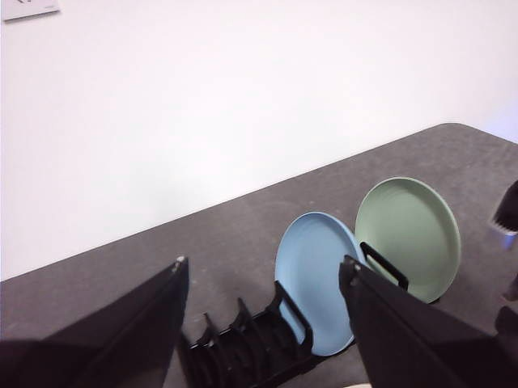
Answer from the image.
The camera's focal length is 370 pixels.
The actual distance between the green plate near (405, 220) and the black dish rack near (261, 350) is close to 0.305 meters.
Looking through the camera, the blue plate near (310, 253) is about 0.581 meters away.
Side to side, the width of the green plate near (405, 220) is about 0.181 meters.
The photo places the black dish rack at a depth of 0.549 meters.
